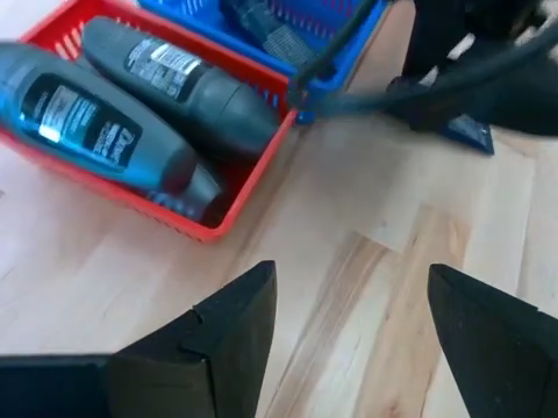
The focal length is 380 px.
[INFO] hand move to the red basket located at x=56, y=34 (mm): left: 160, up: 79, forward: 137
